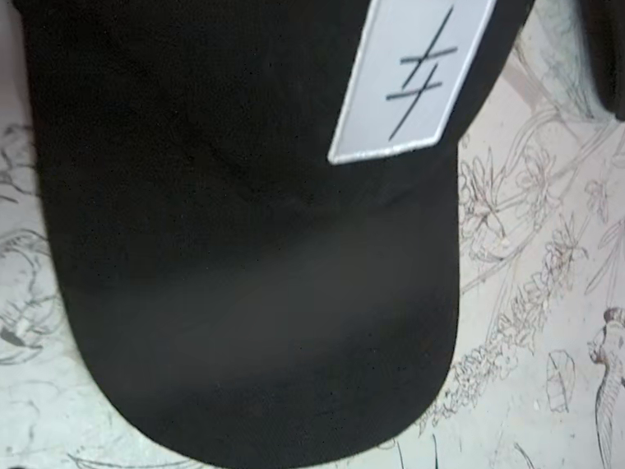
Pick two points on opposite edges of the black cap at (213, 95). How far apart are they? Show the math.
Physical size ~ 13.6 cm
Edges: (35, 141), (526, 15)
Size in the image = sqrt((526 - 35)**2 + (141 - 15)**2) = 507 px
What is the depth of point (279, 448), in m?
0.198
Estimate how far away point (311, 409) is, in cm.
20.4
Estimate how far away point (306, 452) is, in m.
0.206
